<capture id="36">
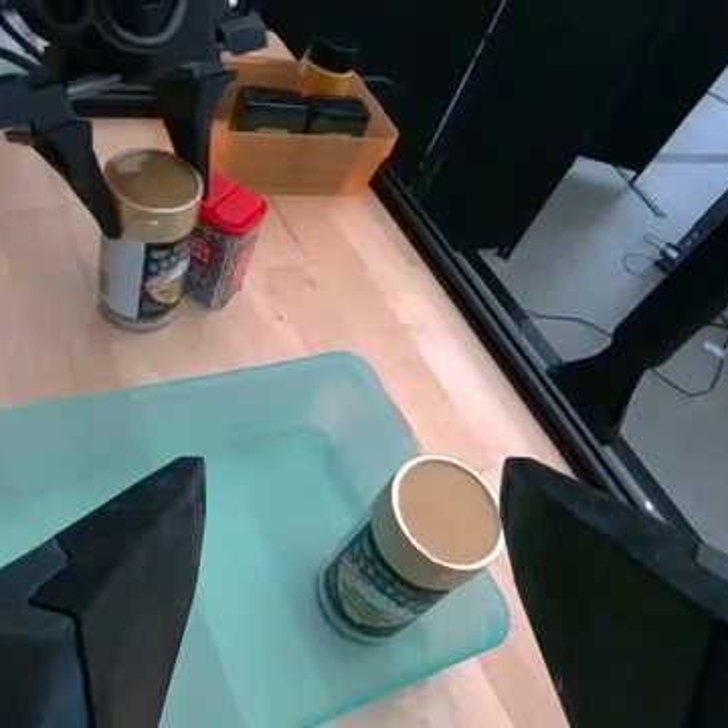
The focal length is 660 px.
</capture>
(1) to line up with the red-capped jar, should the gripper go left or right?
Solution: left
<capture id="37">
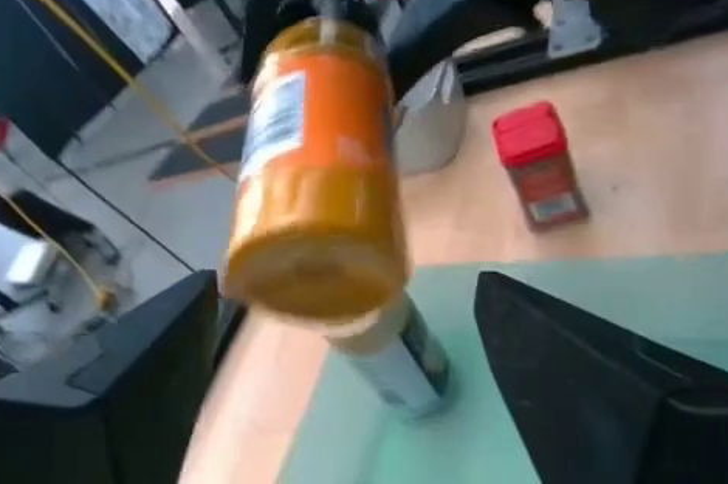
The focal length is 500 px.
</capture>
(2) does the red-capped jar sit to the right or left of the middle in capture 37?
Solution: right
